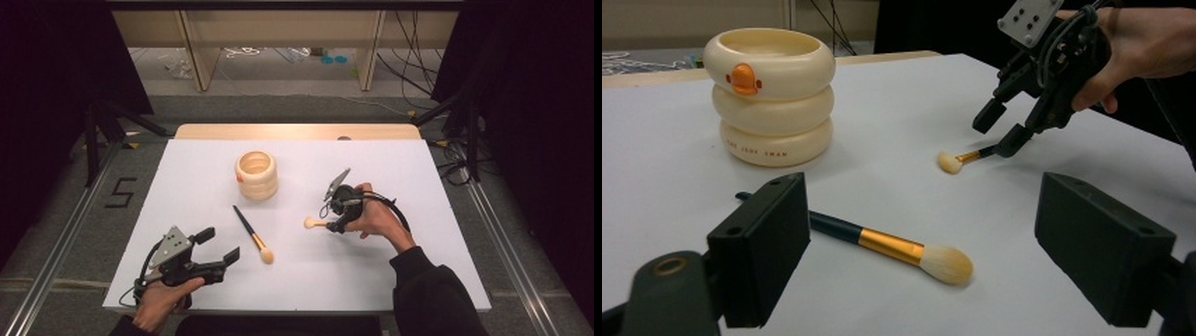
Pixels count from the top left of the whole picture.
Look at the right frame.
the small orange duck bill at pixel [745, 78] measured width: 18mm
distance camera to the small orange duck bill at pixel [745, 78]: 214mm
